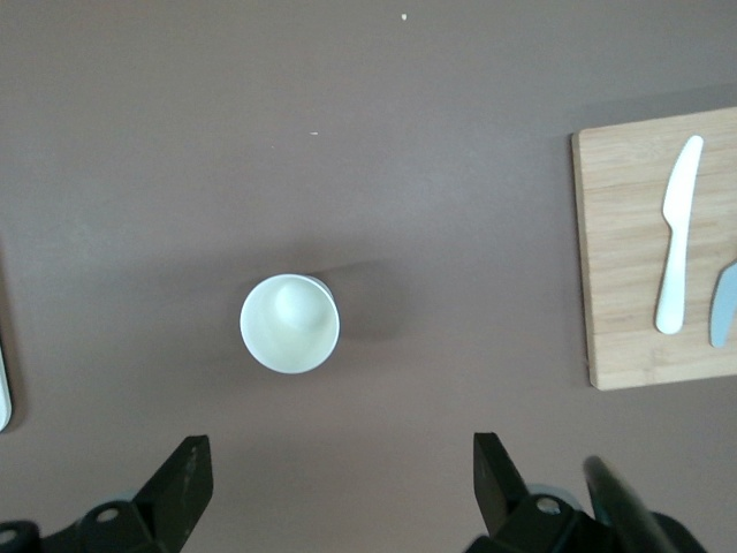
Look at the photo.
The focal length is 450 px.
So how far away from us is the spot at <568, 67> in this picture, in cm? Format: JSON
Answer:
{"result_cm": 39.0}
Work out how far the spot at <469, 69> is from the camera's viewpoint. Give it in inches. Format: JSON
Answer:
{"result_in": 15.4}
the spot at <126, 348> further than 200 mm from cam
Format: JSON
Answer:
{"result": true}
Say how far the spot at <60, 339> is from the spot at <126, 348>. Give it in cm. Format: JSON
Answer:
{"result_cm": 6.5}
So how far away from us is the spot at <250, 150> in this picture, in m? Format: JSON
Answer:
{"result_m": 0.404}
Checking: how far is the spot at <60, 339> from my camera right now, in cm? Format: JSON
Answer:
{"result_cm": 42.8}
